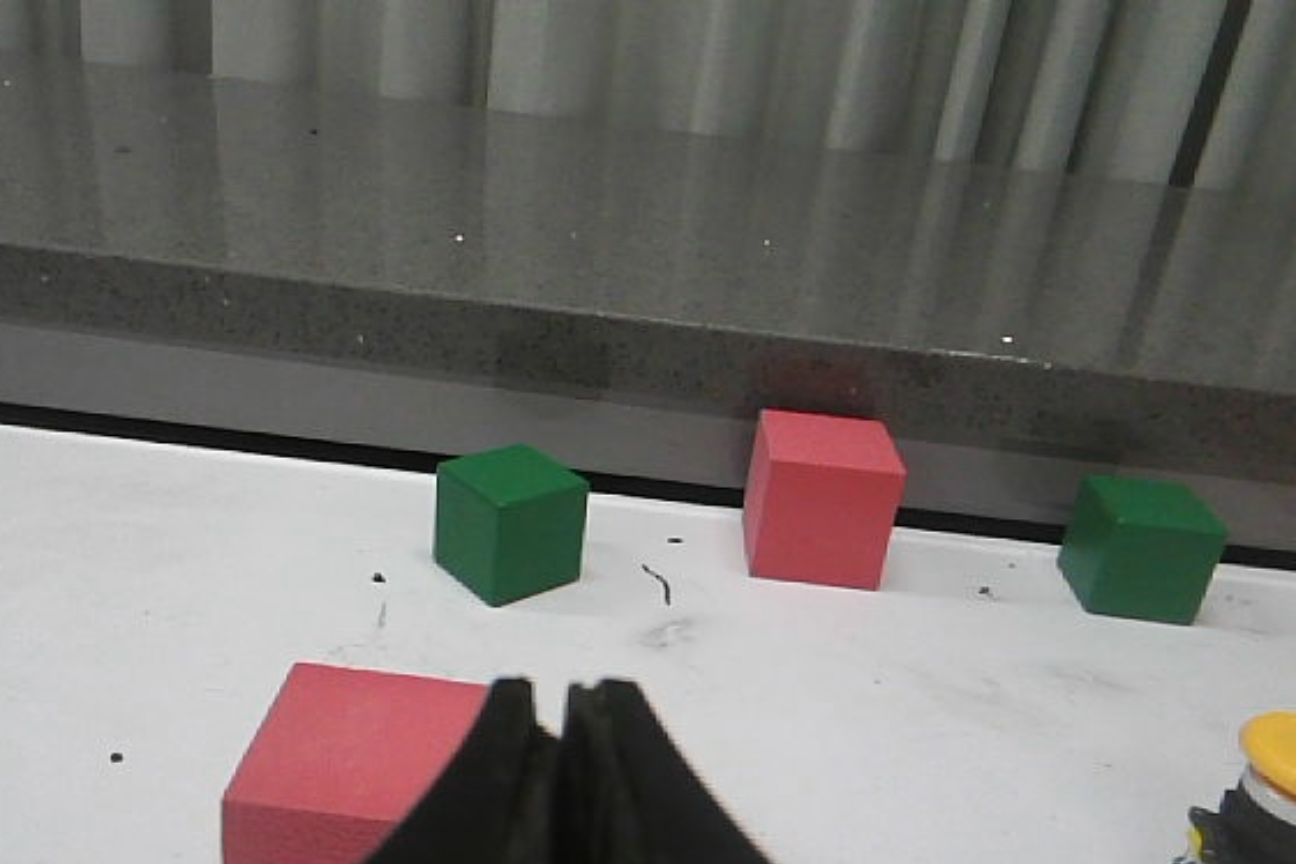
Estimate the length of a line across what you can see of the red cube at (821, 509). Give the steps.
Real size ≈ 7.8 cm
Edges: (813, 580), (833, 417)
Size in the image = √((833 − 813)² + (580 − 417)²) = 164 px
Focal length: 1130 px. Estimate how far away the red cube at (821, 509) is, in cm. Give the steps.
Depth = focal length × real size ÷ size in the image = 1130 × 7.8 ÷ 164 = 53.7 cm
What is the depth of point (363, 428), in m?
0.587
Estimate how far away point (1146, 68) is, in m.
1.062
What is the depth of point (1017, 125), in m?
1.108
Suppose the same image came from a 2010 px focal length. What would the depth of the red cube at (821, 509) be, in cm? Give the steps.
Depth = focal length × real size ÷ size in the image = 2010 × 7.8 ÷ 164 = 95.6 cm
